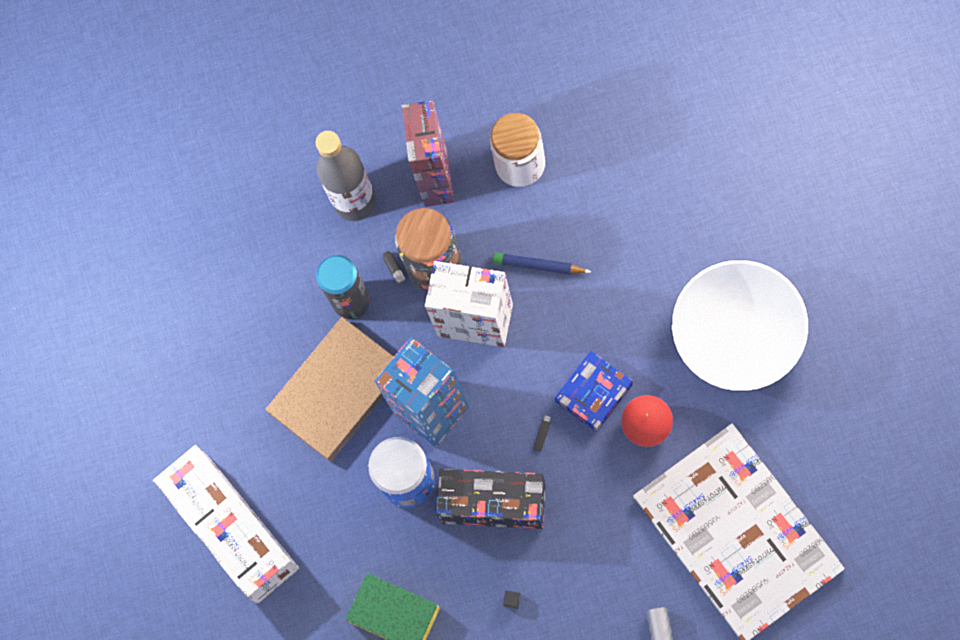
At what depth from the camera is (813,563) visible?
2410mm

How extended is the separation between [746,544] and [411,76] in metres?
0.801

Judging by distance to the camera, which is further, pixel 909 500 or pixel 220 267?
pixel 220 267

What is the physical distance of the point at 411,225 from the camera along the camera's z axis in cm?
243.9

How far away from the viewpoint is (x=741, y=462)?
8.044 ft

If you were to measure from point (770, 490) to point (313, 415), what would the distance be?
60.8 cm

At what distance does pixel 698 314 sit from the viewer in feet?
8.233

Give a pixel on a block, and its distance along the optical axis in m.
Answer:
(511,599), 2.426 m

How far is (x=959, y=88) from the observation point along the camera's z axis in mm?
2575

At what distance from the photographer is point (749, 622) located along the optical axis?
7.865 ft

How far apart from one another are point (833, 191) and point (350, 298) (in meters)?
0.670

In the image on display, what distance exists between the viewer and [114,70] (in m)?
2.691

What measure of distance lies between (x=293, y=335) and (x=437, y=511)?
1.106ft

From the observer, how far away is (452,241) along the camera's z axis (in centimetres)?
244.8

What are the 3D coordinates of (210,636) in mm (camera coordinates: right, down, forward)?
(-353, 414, 2466)

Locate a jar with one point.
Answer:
[517, 149]

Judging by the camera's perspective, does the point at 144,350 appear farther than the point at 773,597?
Yes

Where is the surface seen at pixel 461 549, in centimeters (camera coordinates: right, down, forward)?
(-2.4, 30.1, 246.8)
